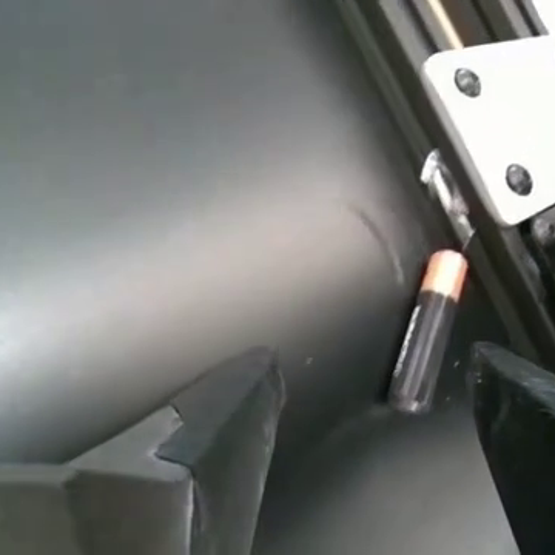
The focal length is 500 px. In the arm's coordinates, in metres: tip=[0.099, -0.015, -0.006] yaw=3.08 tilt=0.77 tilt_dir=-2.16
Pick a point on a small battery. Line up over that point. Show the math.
Small battery: at (430, 322)
Where the gripper would land: (334, 371)
Error right in the picture ~ 0.021 m
Error up in the picture ~ 0.012 m
Picture right, in the arm's axes = (cos(yaw), sin(yaw)) = (cos(3.08), sin(3.08)) = (-0.998, 0.062)
Picture up, in the arm's axes = (-sin(yaw), cos(yaw)) = (-0.062, -0.998)
Move = error right * picture right + error up * picture up = 0.021 * (-0.998, 0.062) + 0.012 * (-0.062, -0.998) = (-0.022, -0.011) m
New position = tip + move = (0.099, -0.015) + (-0.022, -0.011) = (0.077, -0.026) m
Length of the move = sqrt((-0.022)**2 + (-0.011)**2) = 0.025 m
Already lined up (within 0.02 m)? 0.025 >= 0.02, so no
